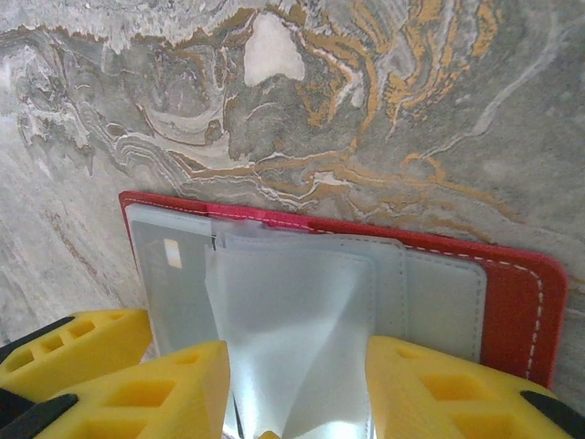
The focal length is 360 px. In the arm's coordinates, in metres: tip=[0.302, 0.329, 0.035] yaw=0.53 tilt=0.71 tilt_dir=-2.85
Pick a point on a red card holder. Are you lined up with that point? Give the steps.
Red card holder: pixel (526, 281)
Spot straight below the gripper: (321, 336)
Offset right in the picture ≈ 0.045 m
Offset up in the picture ≈ 0.028 m
Picture right, in the arm's axes = (cos(yaw), sin(yaw)) = (cos(0.53), sin(0.53)) = (0.863, 0.506)
Picture up, in the arm's axes = (-sin(yaw), cos(yaw)) = (-0.506, 0.863)
Move = offset right × picture right + offset up × picture up = 0.045 × (0.863, 0.506) + 0.028 × (-0.506, 0.863) = (0.025, 0.047) m
Goal = tip + move = (0.302, 0.329) + (0.025, 0.047) = (0.327, 0.376) m
Distance to move = √(0.025² + 0.047²) = 0.053 m
Lined up (within 0.02 m)? 0.053 ≥ 0.02, so no
